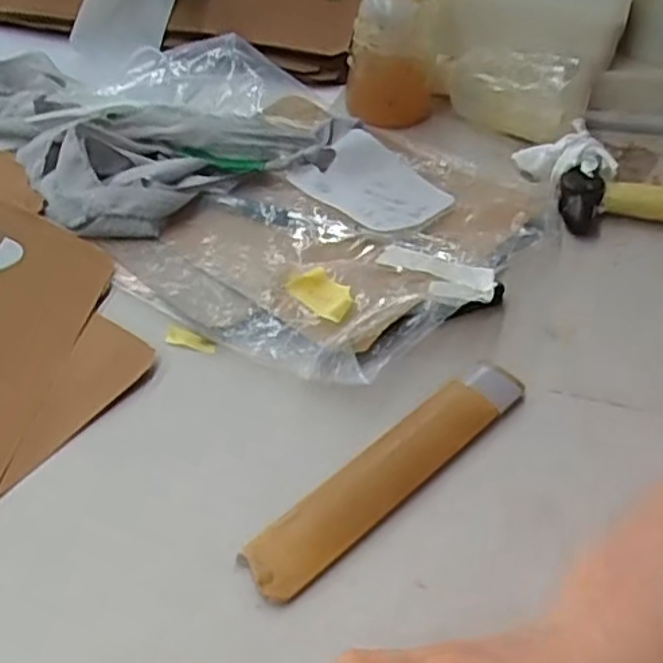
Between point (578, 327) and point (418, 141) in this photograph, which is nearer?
point (578, 327)

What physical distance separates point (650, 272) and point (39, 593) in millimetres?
393

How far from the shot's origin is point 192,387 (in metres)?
0.397

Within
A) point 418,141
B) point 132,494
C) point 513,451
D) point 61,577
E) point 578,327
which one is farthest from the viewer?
point 418,141

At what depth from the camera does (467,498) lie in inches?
14.19

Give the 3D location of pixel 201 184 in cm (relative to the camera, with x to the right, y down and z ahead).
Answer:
(-8.6, -9.7, 50.3)

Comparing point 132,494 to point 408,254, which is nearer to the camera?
point 132,494

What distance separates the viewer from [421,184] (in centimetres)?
51.7

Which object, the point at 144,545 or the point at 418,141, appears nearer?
the point at 144,545

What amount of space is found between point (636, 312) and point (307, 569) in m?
0.262

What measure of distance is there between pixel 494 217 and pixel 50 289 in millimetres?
273

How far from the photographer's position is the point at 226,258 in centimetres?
46.0

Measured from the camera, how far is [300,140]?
544 millimetres

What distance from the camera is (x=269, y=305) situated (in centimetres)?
42.6

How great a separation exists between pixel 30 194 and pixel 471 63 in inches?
13.63

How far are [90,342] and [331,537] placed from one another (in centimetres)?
17.6

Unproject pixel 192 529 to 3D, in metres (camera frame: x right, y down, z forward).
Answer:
(-0.060, 0.086, 0.338)

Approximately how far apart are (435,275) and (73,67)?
39.8 centimetres

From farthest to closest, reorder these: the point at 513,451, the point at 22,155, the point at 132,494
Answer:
the point at 22,155 > the point at 513,451 > the point at 132,494

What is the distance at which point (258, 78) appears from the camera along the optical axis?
600 millimetres

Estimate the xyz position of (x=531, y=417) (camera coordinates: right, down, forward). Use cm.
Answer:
(10.1, 4.3, 40.1)

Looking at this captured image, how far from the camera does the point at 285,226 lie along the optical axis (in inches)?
19.00

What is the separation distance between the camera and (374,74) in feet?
1.932
